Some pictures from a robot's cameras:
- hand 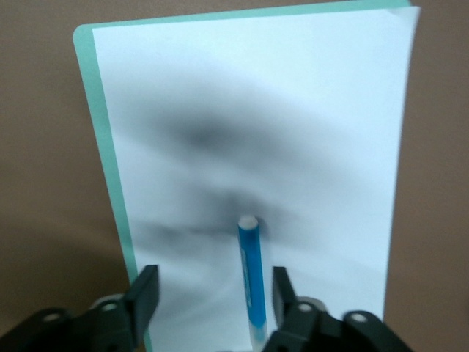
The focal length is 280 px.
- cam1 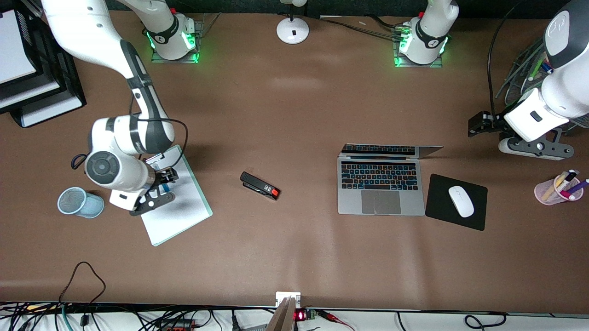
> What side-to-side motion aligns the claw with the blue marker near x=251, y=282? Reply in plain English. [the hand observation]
For the blue marker near x=251, y=282: 2.4cm right.
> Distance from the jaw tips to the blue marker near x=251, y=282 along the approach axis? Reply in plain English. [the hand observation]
Estimated 6.6cm.
